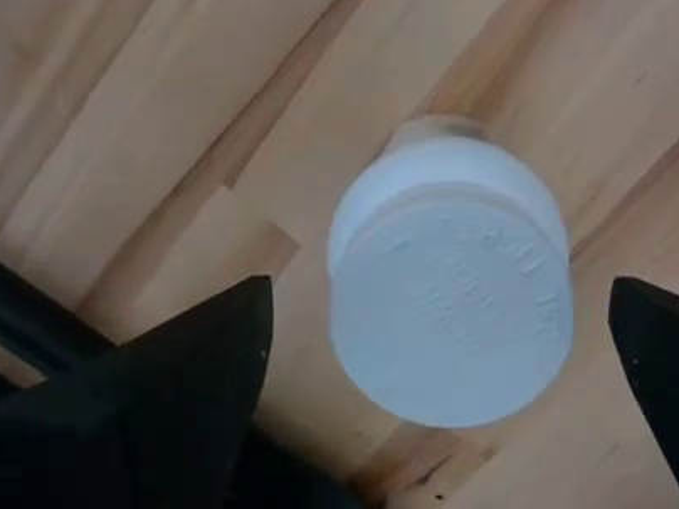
### What move in the plane at right angles to the fingers makes the tool tip face the white-capped bottle located at (449, 283) head-on?
About 0.001 metres left and 0.005 metres up.

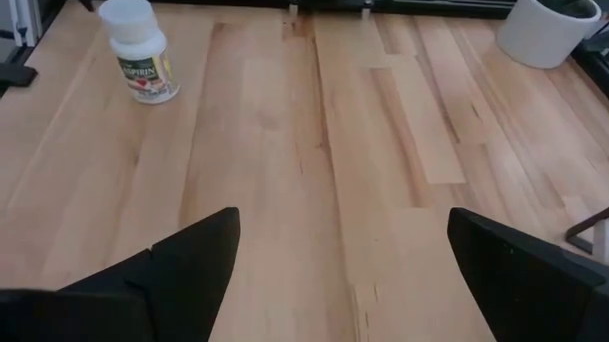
### What move in the plane at right angles to the fingers makes the tool tip face the labelled white-capped bottle located at (140, 51) head-on?
About 0.174 metres left and 0.049 metres up.

